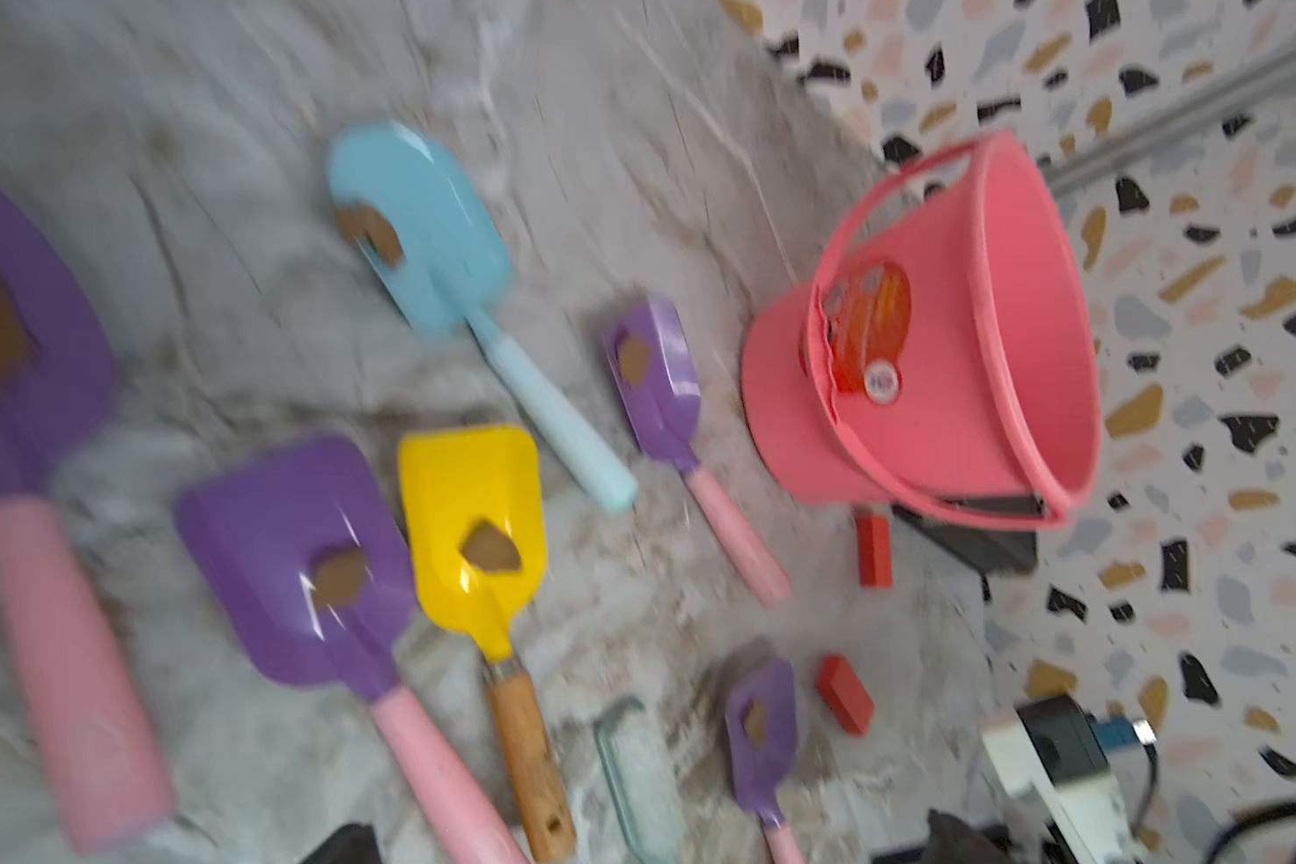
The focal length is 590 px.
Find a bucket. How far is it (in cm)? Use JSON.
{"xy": [921, 390], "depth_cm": 32.9}
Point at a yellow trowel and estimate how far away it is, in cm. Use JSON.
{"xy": [469, 471], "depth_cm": 27.5}
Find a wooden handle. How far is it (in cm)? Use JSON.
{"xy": [522, 731], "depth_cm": 27.0}
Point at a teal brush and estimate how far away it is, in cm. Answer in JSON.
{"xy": [628, 735], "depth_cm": 33.0}
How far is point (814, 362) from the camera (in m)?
0.36
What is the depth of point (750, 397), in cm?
42.9
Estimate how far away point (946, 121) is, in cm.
64.8
